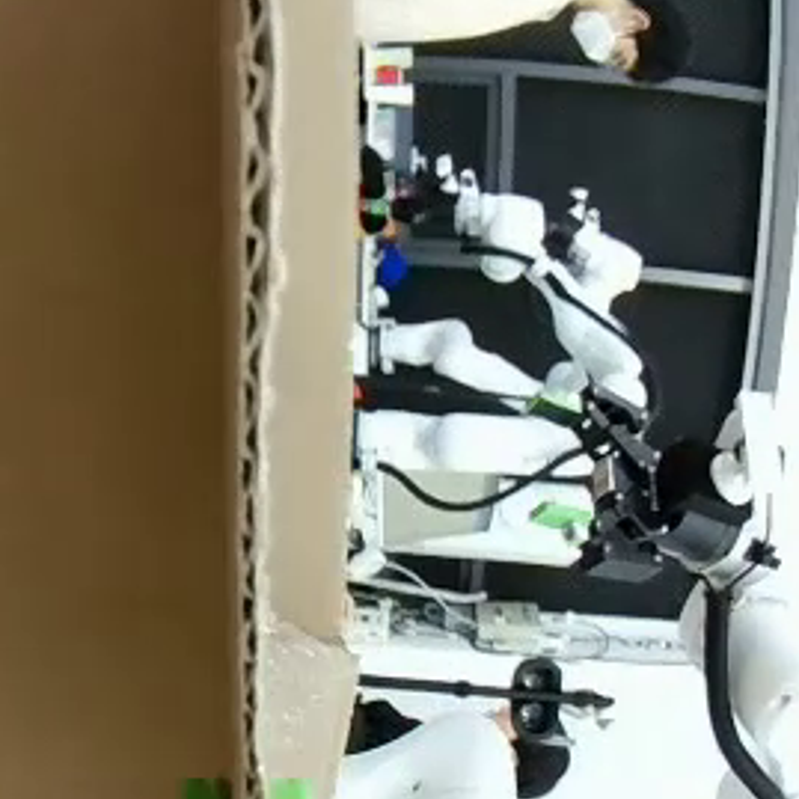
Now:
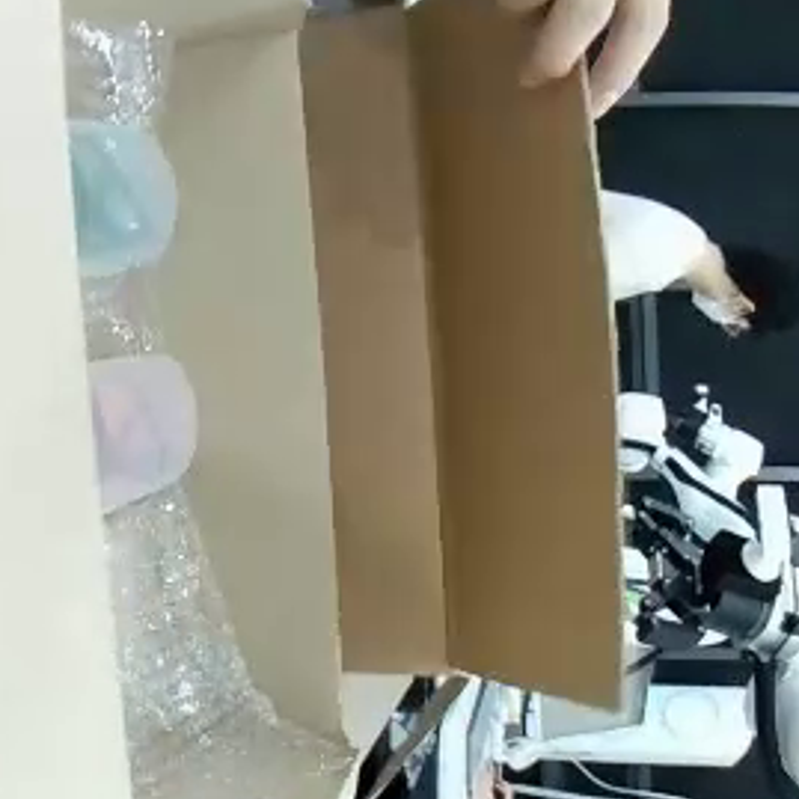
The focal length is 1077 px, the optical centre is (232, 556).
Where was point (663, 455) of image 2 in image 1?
[542, 269]
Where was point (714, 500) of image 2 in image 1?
[597, 324]
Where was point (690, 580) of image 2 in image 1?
[645, 495]
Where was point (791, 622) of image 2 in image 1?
[758, 550]
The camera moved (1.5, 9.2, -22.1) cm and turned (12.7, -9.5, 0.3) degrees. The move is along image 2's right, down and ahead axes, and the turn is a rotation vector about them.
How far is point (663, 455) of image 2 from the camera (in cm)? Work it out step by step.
Same point in image 1: (542, 269)
Lens distortion: too large to triangulate
Estimated depth ≈ 221.4 cm
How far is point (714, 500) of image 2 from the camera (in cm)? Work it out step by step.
Same point in image 1: (597, 324)
Lens distortion: too large to triangulate
Estimated depth ≈ 219.9 cm
